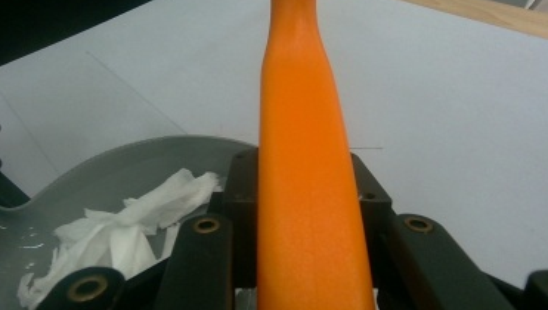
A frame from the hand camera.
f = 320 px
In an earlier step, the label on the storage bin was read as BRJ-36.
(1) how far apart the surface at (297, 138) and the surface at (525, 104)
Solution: 10.2 in
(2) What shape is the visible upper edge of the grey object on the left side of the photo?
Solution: The upper edge of the grey object is curved.
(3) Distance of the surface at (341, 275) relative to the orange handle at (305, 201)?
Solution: 0.7 in
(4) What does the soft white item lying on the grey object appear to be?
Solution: It appears to be tissue or thin paper.
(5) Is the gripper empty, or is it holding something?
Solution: The gripper is holding an orange object.
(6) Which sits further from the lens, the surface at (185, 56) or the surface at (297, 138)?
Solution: The surface at (185, 56)
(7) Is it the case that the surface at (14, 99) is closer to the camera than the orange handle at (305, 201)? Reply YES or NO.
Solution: NO
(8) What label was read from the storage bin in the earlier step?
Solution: BRJ-36
